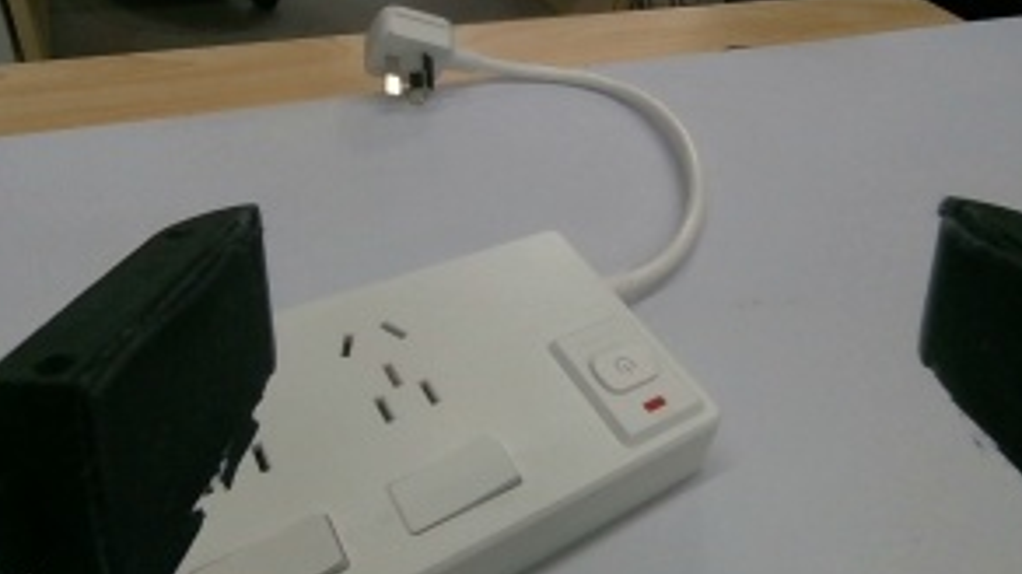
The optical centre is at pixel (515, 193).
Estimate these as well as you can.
1. Give the plug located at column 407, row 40's coordinates in the camera frame, in inches, with axes x forward, y left, z up.
(13.4, 1.9, 2.7)
2. With axes x forward, y left, z up, give the vector in inches that goes from the camera to the white power strip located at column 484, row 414.
(7.7, 0.3, -2.3)
